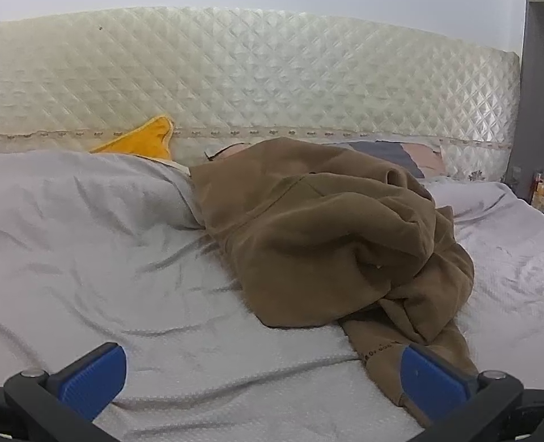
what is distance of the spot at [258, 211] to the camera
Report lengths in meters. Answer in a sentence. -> The spot at [258, 211] has a depth from the camera of 0.761 meters.
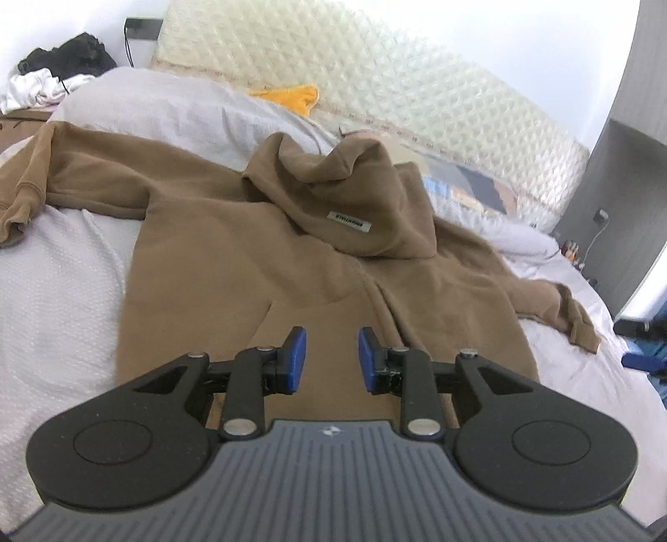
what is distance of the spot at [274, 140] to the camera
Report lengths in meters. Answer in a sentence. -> The spot at [274, 140] has a depth from the camera of 0.526 meters.
